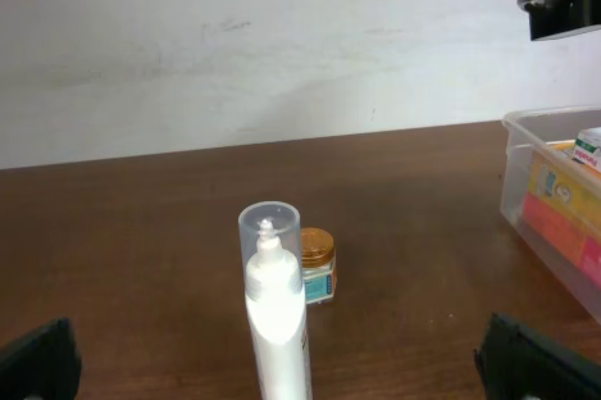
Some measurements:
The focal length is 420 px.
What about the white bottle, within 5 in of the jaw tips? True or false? true
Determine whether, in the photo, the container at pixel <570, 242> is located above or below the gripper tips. above
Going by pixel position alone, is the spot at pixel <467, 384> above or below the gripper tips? below
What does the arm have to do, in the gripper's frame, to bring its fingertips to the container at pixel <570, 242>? right: 8.8 in, down: 4.1 in, forward: 7.8 in
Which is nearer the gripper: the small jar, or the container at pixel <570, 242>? the small jar
